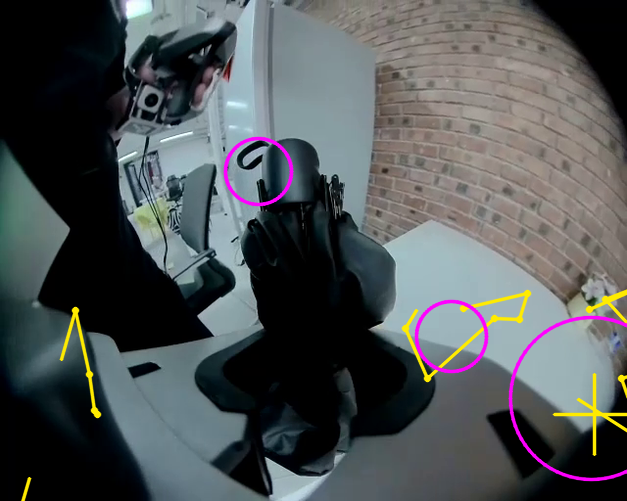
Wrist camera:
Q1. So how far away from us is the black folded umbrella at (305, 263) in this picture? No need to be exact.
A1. 8 centimeters

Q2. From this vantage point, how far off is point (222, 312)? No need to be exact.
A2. 91 centimeters

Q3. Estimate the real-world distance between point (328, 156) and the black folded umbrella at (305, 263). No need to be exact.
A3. 54 centimeters

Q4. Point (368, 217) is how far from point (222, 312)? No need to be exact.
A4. 117 centimeters

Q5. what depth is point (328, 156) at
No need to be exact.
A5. 48 centimeters

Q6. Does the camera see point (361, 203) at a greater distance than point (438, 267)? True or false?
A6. true

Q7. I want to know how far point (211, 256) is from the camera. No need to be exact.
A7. 51 centimeters

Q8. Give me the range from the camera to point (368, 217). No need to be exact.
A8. 86 centimeters

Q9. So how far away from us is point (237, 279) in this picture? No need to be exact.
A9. 113 centimeters

